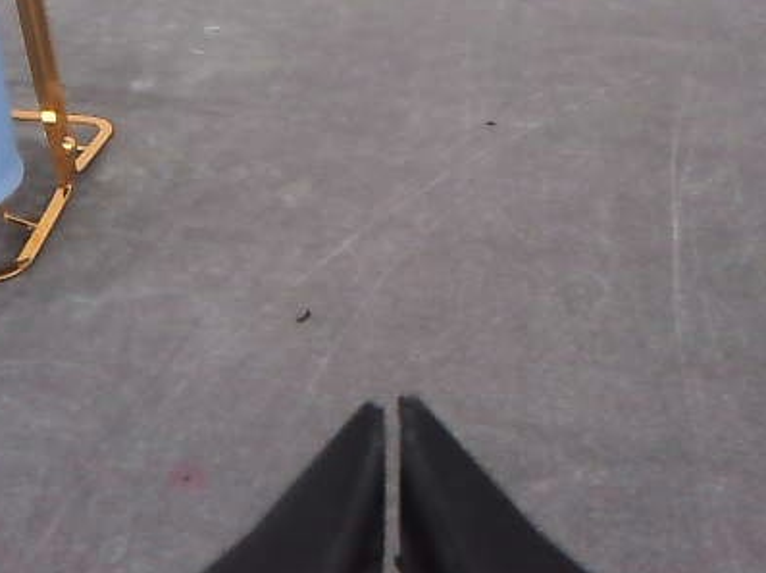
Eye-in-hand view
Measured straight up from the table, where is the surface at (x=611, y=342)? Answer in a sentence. Its height is 0 mm.
